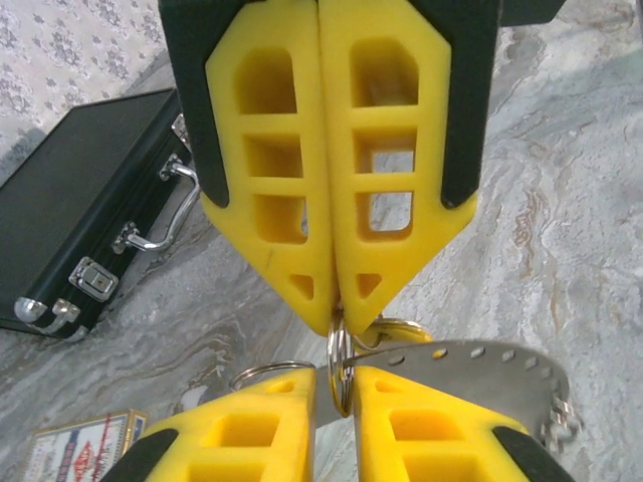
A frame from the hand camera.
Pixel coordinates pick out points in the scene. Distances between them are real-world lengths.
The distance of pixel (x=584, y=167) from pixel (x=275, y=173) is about 29.3 centimetres.
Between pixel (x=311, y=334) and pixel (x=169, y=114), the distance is 30.4 centimetres.
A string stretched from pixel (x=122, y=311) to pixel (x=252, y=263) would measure 33.6 centimetres.
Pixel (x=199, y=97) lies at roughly 6.8 centimetres from the camera.
